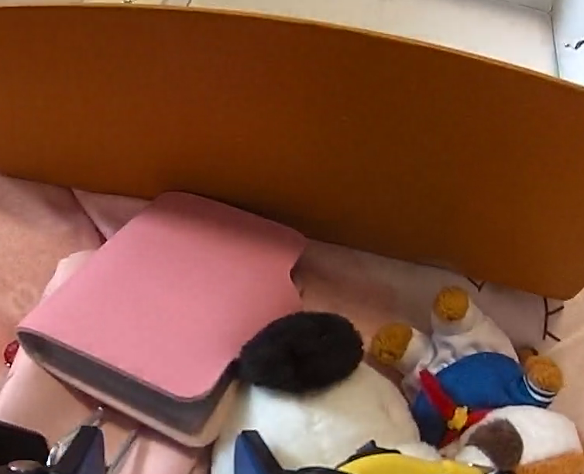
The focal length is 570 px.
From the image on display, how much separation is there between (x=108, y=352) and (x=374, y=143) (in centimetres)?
11.1

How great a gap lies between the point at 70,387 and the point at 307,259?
4.63 inches

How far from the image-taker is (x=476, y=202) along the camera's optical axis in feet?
0.667

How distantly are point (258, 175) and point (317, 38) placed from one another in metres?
0.076

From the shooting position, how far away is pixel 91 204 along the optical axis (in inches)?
10.53

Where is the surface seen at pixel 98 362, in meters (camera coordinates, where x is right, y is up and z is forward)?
(-0.061, -0.039, 0.173)

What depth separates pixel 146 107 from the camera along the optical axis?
0.671 feet

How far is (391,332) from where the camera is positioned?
0.229 metres

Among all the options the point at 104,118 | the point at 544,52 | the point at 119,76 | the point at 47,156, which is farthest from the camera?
the point at 544,52

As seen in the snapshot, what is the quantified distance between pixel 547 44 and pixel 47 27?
0.291 m

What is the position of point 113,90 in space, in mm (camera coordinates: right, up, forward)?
(-63, 54, 200)

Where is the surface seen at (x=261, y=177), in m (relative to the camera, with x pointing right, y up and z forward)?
(-0.012, 0.023, 0.226)

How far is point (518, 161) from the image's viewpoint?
179 mm

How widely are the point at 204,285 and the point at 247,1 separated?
0.218 meters

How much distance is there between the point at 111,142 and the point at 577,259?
0.638ft

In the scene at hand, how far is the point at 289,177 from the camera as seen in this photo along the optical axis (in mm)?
221

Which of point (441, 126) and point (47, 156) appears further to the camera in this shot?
point (47, 156)

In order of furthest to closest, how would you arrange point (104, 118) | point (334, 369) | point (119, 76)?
point (104, 118) → point (119, 76) → point (334, 369)

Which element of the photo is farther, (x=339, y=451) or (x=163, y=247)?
(x=163, y=247)

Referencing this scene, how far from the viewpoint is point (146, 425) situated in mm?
177

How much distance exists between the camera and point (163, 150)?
0.227m

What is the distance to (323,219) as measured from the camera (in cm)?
24.0

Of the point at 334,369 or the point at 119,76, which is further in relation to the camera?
the point at 119,76
